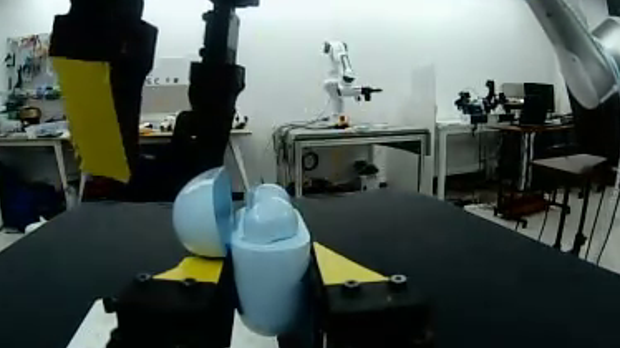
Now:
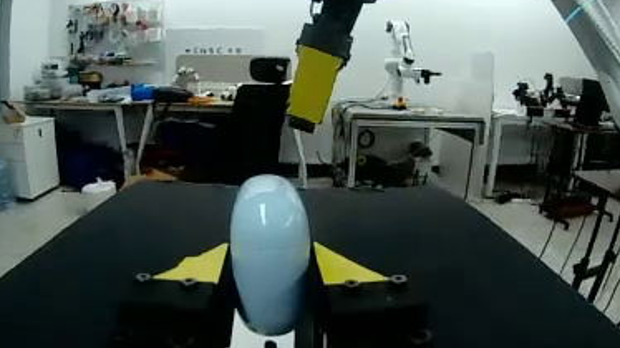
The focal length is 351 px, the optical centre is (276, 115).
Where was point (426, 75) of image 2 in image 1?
[367, 92]
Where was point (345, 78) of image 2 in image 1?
[285, 102]
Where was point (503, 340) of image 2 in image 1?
[521, 317]
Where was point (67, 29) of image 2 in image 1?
[5, 62]
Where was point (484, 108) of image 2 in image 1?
[428, 120]
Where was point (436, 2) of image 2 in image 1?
[373, 21]
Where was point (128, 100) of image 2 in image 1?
[67, 134]
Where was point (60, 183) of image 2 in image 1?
[3, 224]
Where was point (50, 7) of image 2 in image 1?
out of view
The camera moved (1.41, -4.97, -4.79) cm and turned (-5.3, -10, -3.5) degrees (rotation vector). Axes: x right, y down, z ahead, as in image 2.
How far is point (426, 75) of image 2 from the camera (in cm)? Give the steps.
Match in image 1: (367, 92)
Lens distortion: too large to triangulate
Estimated depth: about 250.2 cm
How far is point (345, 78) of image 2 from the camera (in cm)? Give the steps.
Match in image 1: (285, 102)
Lens distortion: small
With the camera's turn undone = (285, 102) rotated by (5.3, 10, 3.5) degrees = (349, 71)
Parallax in y = 71 - 78 = -7 px, too small to triangulate
Estimated depth: about 305.2 cm
